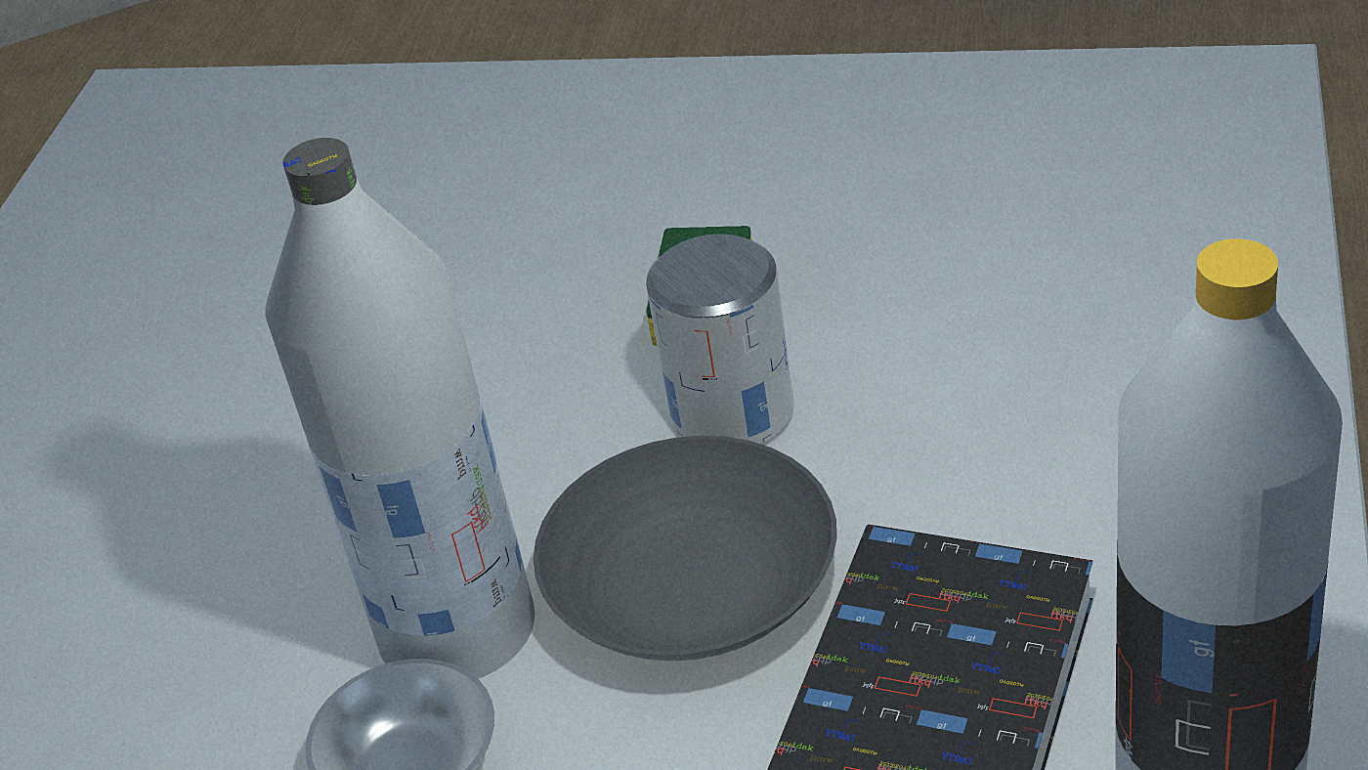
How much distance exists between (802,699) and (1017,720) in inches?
4.15

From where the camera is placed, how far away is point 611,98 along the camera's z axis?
150.6 cm

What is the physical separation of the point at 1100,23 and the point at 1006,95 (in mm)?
1403

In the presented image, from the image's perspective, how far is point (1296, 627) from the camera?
86.0 cm

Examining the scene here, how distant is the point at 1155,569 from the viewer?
849 millimetres

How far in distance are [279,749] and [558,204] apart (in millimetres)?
480

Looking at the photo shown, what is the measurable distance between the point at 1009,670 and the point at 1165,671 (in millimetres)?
135

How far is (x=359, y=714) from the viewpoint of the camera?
106.4 cm

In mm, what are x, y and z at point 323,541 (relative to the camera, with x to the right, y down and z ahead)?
(-208, 91, 1187)

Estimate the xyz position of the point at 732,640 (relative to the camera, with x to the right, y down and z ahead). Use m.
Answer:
(0.024, 0.129, 1.037)

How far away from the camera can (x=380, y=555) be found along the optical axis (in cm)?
102.9

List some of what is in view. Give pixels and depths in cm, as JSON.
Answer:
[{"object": "bottle", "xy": [1223, 532], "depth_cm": 81.5}]

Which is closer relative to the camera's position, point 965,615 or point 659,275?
point 965,615

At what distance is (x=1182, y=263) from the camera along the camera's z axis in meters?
1.28

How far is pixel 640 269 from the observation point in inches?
52.93

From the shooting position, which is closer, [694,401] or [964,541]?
[964,541]

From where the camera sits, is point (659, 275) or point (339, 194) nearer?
point (339, 194)

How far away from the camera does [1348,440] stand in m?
1.14
